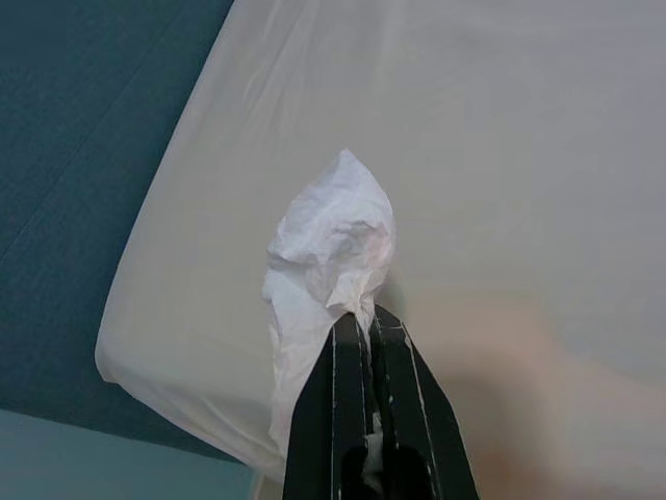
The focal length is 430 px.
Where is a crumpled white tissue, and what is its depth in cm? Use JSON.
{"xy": [328, 250], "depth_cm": 11.6}
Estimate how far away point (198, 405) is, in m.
0.232
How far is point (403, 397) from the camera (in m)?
0.074
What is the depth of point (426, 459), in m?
0.064
